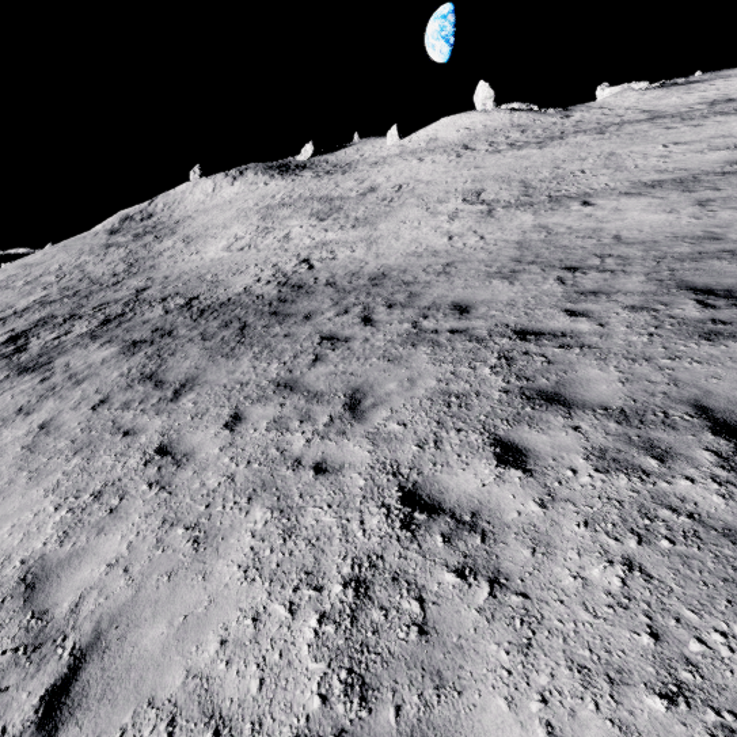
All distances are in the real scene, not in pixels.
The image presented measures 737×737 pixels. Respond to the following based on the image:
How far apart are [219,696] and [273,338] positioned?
806cm

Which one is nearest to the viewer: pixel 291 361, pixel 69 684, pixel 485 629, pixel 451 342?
pixel 485 629

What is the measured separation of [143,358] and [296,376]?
567 cm

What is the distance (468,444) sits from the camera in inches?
179

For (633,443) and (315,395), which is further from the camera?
(315,395)

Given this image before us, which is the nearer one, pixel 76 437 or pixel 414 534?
pixel 414 534

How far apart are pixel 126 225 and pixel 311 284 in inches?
2159

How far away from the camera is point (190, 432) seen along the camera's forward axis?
6.53 metres

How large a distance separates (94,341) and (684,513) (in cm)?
1632

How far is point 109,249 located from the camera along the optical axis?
146ft

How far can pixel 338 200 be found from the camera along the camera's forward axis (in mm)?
36690

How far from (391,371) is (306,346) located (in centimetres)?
279

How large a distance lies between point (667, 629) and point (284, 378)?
6275 mm

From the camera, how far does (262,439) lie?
19.1 ft

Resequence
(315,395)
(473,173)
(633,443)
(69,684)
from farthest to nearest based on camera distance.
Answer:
(473,173)
(315,395)
(633,443)
(69,684)

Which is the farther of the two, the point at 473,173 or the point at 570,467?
the point at 473,173

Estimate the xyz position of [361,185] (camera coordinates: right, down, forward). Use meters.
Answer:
(-0.63, -16.29, 39.92)

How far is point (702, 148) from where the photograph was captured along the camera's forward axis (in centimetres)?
1949

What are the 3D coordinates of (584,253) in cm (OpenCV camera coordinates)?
(540, -286, 1109)

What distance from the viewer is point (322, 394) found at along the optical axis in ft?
21.9

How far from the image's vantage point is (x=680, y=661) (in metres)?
2.27

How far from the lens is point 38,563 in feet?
14.9

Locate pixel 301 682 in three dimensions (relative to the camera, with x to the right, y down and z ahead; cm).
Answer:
(-43, 201, 267)
